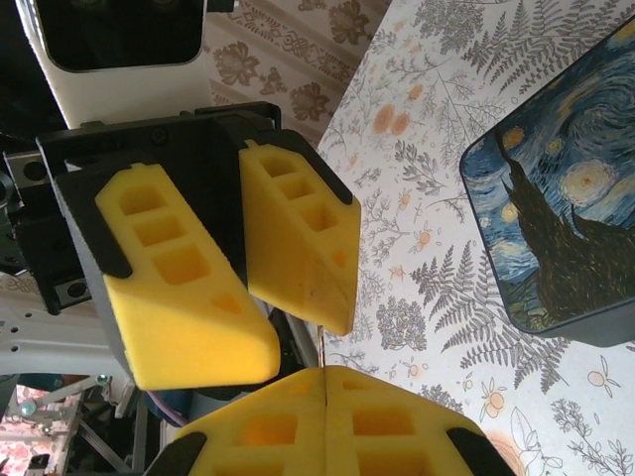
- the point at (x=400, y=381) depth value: 348 mm
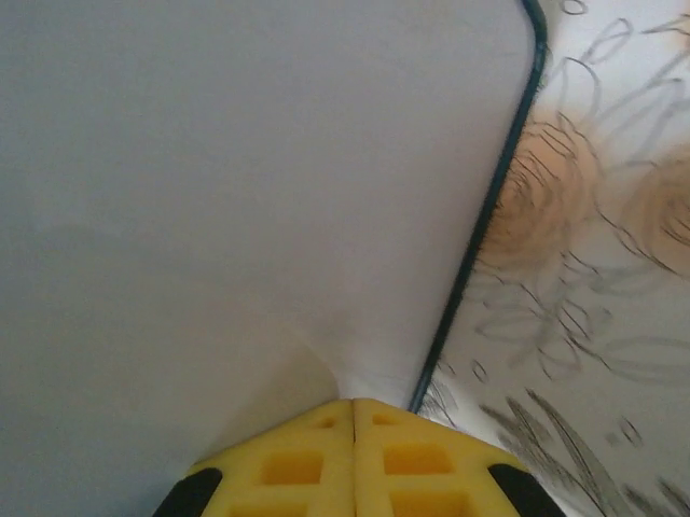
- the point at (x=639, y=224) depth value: 87 mm
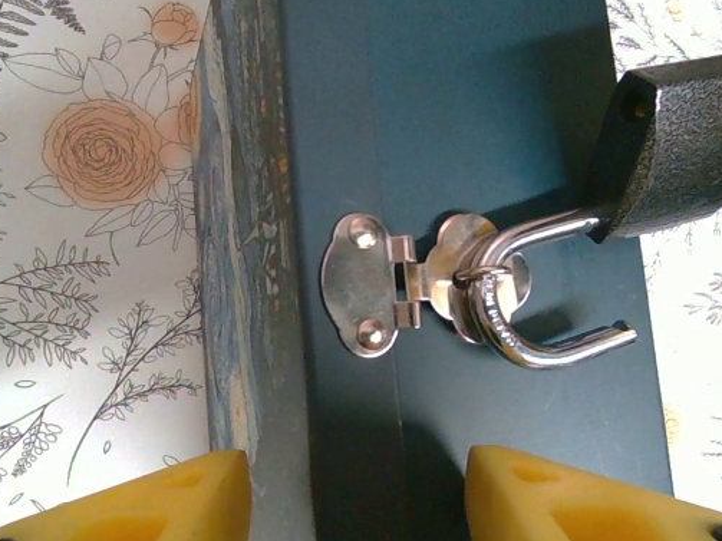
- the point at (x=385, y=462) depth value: 83 mm
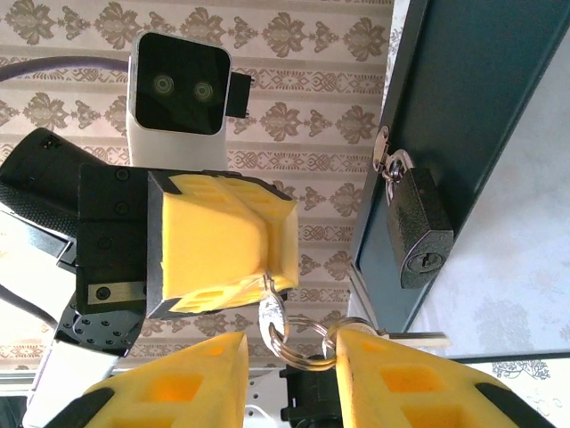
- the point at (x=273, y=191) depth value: 146 mm
